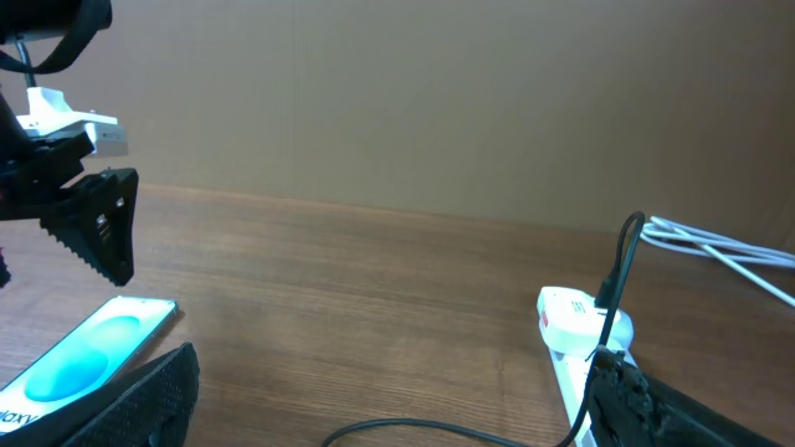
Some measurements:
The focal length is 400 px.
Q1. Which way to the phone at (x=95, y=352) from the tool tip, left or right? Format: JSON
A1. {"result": "left"}

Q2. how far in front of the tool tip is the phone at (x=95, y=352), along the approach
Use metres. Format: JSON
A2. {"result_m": 0.177}

